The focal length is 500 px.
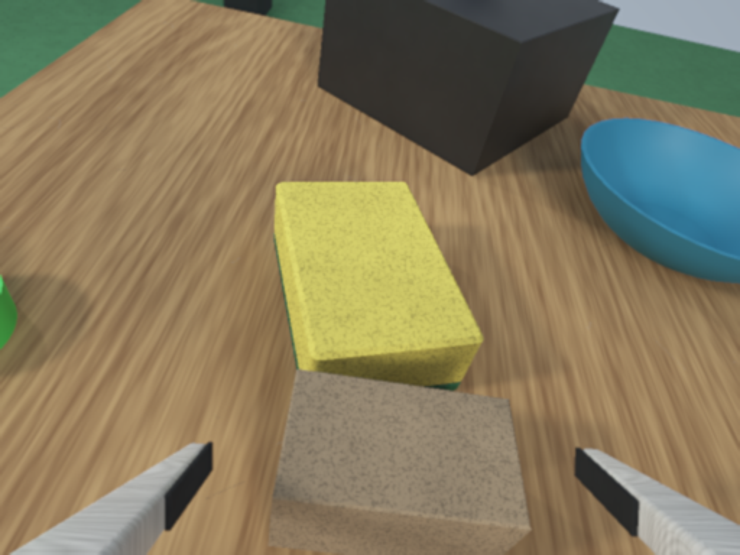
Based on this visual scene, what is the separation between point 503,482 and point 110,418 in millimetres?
144

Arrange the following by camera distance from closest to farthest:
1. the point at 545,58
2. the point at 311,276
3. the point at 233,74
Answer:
the point at 311,276 < the point at 545,58 < the point at 233,74

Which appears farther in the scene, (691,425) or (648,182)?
(648,182)

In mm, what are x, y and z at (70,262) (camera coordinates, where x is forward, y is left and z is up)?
(239, 144, 7)

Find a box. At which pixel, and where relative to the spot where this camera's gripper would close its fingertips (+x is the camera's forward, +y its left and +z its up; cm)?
(396, 470), offset (0.4, -0.1, -0.5)

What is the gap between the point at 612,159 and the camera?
36.8 centimetres

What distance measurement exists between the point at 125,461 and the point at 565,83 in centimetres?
39.5

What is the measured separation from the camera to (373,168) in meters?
0.344

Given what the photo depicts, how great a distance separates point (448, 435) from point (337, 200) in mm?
131

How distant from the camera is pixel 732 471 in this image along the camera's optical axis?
0.719ft

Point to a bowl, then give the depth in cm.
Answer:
(669, 192), 37.5 cm

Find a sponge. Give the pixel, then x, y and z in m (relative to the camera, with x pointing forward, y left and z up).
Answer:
(369, 286), at (0.208, 0.000, -0.004)

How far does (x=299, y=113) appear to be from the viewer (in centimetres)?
38.1

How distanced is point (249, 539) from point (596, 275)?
0.786 feet

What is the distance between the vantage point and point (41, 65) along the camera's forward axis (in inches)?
81.13

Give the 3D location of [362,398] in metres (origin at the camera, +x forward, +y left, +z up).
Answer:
(0.165, 0.003, -0.040)

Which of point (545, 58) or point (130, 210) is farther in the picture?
point (545, 58)

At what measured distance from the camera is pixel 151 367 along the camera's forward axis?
207mm

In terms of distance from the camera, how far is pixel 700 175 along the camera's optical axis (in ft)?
1.221

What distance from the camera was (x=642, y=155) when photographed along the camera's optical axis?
0.376m
